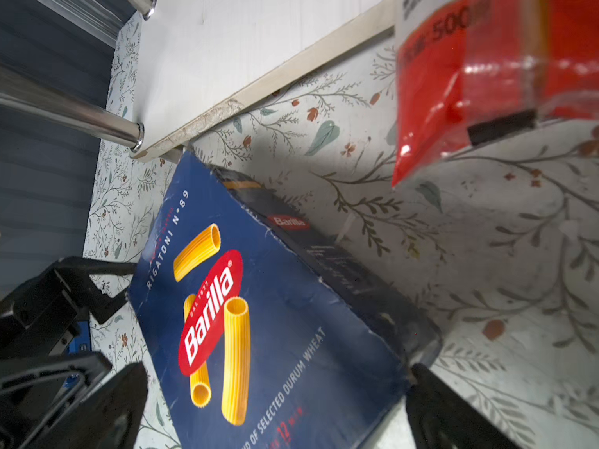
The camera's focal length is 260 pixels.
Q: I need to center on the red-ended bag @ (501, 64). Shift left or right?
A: The red-ended bag? right.
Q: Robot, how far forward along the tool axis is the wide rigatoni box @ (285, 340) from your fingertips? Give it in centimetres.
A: 2.5 cm from the fingertips.
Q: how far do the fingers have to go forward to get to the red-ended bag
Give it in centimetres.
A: Still 1.8 cm.
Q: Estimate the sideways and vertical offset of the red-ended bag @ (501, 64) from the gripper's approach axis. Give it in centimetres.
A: Move 6.1 cm to the right and 9.3 cm up.
